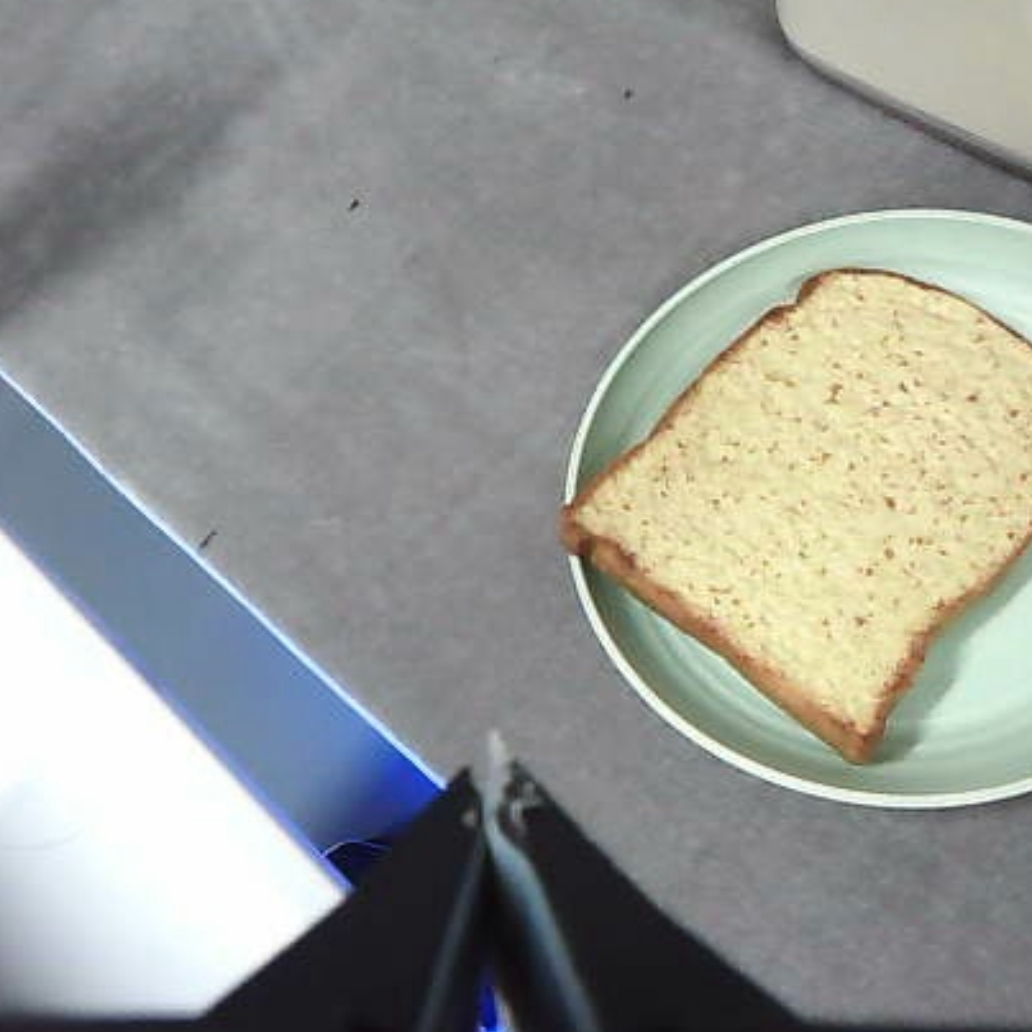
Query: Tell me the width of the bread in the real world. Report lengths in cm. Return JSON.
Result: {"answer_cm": 10.9}
